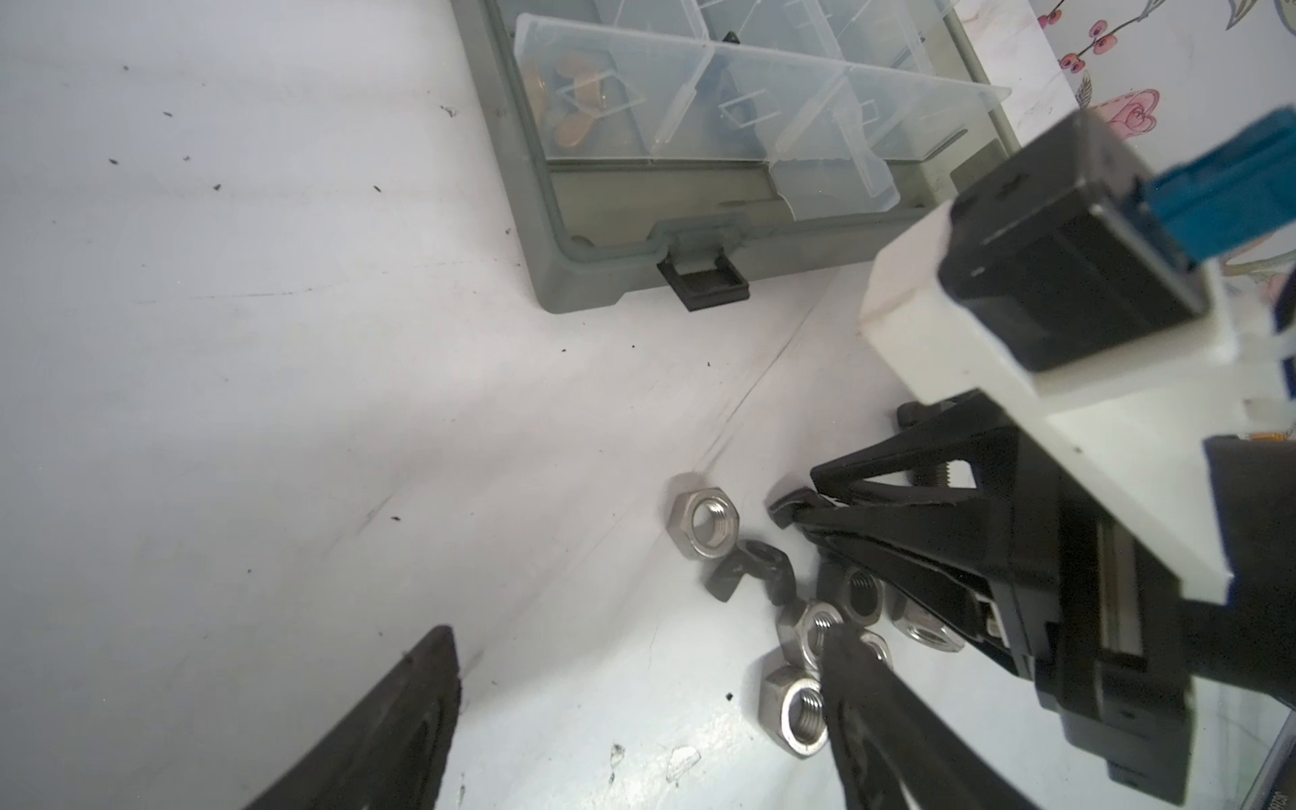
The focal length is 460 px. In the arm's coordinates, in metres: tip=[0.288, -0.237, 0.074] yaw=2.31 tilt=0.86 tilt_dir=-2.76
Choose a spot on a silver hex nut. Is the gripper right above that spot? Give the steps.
Silver hex nut: at (703, 524)
Where the gripper would land: (562, 617)
Offset right in the picture: about 0.050 m
Offset up in the picture: about 0.029 m
Picture right, in the arm's axes = (cos(yaw), sin(yaw)) = (cos(2.31), sin(2.31)) = (-0.674, 0.739)
Picture up, in the arm's axes = (-sin(yaw), cos(yaw)) = (-0.739, -0.674)
Move = offset right * picture right + offset up * picture up = 0.050 * (-0.674, 0.739) + 0.029 * (-0.739, -0.674) = (-0.055, 0.017) m
Goal = tip + move = (0.288, -0.237) + (-0.055, 0.017) = (0.233, -0.220) m
Length of the move = sqrt((-0.055)^2 + 0.017^2) = 0.058 m
Lined up (within 0.02 m)? 0.058 >= 0.02, so no
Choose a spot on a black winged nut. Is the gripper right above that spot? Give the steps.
Black winged nut: at (788, 507)
Where the gripper would land: (562, 617)
Offset right in the picture: about 0.094 m
Offset up in the picture: about 0.036 m
Picture right, in the arm's axes = (cos(yaw), sin(yaw)) = (cos(2.31), sin(2.31)) = (-0.674, 0.739)
Picture up, in the arm's axes = (-sin(yaw), cos(yaw)) = (-0.739, -0.674)
Move = offset right * picture right + offset up * picture up = 0.094 * (-0.674, 0.739) + 0.036 * (-0.739, -0.674) = (-0.090, 0.045) m
Goal = tip + move = (0.288, -0.237) + (-0.090, 0.045) = (0.198, -0.192) m
Length of the move = sqrt((-0.090)^2 + 0.045^2) = 0.101 m
Lined up (within 0.02 m)? 0.101 >= 0.02, so no
